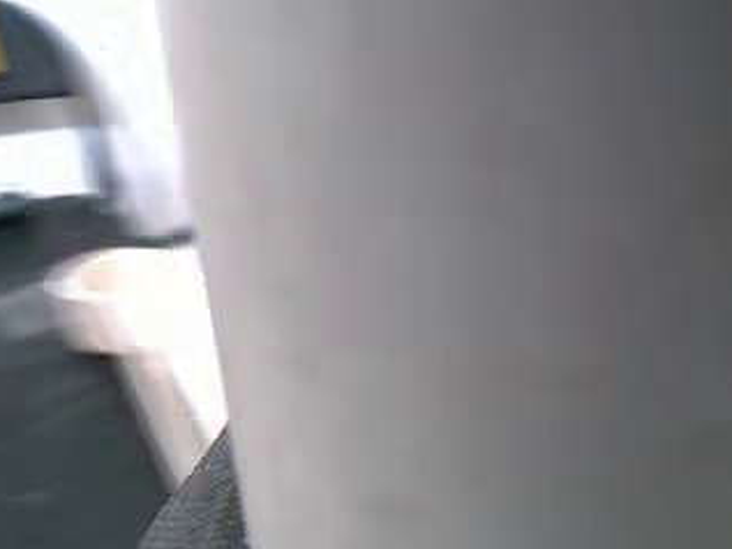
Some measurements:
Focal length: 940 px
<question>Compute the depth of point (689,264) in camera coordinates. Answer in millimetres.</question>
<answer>Maybe 47 mm.</answer>
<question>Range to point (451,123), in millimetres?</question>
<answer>Point (451,123) sits about 48 mm away.</answer>
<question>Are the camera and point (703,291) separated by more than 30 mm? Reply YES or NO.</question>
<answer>YES</answer>
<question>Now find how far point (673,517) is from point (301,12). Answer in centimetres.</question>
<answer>Best guess: 3.6 cm.</answer>
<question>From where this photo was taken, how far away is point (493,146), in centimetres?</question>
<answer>4.7 cm or so.</answer>
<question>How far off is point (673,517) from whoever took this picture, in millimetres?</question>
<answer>It's 54 mm away.</answer>
